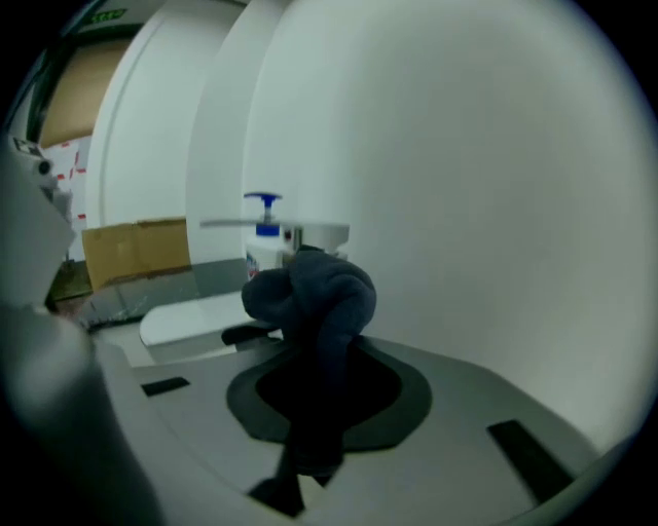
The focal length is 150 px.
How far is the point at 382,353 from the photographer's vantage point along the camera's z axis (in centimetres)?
7.4

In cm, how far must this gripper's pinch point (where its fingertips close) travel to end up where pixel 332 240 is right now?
6.8

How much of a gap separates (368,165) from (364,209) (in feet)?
0.16

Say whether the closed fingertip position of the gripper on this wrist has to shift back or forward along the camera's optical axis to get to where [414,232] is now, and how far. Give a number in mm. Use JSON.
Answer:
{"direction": "forward", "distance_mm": 23}

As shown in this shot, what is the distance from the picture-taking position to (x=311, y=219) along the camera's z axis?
238 mm

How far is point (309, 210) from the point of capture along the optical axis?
237mm

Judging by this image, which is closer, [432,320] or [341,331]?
[341,331]

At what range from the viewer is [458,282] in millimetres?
106

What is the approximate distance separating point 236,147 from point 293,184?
1.469 feet

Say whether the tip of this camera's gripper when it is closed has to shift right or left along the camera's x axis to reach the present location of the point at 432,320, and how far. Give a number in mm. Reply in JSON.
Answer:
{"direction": "right", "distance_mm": 103}

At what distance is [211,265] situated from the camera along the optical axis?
0.46 m

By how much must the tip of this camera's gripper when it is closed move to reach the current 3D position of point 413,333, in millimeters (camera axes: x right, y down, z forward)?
(93, 23, 33)

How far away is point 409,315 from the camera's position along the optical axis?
14.3cm

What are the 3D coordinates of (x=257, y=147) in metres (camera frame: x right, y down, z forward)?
(-0.212, -0.329, 0.372)

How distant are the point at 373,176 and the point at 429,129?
7.0cm

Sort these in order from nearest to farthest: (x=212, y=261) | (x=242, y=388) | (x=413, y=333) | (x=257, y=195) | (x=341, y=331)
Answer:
(x=242, y=388), (x=341, y=331), (x=413, y=333), (x=257, y=195), (x=212, y=261)

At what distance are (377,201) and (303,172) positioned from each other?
15.1 centimetres

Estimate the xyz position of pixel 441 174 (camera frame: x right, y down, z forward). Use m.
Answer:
(0.092, -0.070, 0.102)

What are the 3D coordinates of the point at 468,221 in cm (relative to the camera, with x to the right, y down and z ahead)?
(10.7, -2.9, 9.4)

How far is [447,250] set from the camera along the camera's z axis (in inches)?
4.32

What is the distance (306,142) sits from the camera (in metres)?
0.22

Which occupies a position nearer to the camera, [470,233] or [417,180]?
[470,233]

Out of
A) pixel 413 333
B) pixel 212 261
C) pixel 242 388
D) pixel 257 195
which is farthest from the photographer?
pixel 212 261

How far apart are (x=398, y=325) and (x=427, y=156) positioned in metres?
0.17

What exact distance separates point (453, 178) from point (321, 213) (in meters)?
0.17

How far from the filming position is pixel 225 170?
1.510 ft

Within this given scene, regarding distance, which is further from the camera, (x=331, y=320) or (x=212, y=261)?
(x=212, y=261)
